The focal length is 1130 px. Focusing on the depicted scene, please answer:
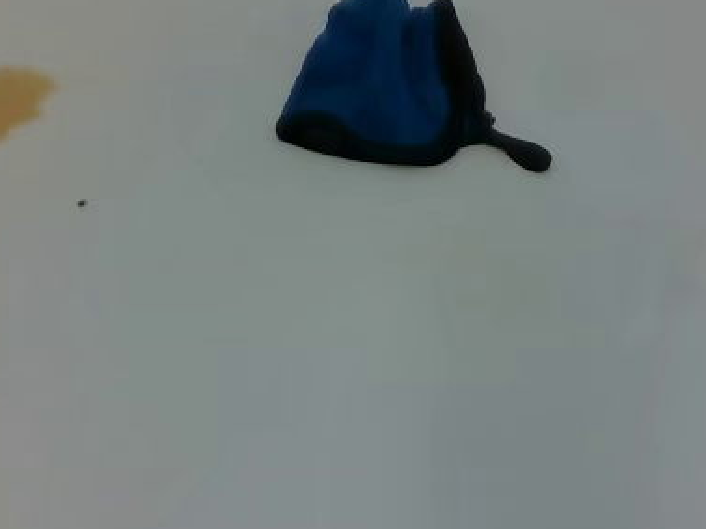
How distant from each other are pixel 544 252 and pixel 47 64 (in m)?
0.304

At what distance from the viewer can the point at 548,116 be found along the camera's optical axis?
2.082ft

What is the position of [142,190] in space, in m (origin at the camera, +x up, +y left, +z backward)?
(0.039, 0.112, -0.607)

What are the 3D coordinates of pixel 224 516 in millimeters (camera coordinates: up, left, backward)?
(-112, 57, -499)

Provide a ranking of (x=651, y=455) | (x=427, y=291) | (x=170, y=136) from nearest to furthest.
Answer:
(x=651, y=455) → (x=427, y=291) → (x=170, y=136)

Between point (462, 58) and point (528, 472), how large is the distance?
246 mm

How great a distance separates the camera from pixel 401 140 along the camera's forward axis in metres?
0.614

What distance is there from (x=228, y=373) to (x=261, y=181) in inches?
4.69

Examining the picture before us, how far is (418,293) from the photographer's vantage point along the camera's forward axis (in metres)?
0.567

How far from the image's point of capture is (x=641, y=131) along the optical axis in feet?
2.058

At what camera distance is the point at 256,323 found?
55.8 centimetres

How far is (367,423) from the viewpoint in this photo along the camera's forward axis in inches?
20.67

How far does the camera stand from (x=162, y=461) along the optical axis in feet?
1.690

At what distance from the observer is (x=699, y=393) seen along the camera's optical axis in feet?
1.745

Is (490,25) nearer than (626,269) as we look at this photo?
No

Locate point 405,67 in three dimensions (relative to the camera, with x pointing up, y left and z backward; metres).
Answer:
(0.109, -0.029, -0.638)

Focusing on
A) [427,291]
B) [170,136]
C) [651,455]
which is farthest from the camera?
[170,136]

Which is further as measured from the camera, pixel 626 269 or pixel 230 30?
pixel 230 30

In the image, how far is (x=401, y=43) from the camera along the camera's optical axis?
2.108 ft

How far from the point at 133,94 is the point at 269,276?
150 millimetres

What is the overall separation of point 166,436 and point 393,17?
27.3cm

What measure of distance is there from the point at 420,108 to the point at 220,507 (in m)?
0.249
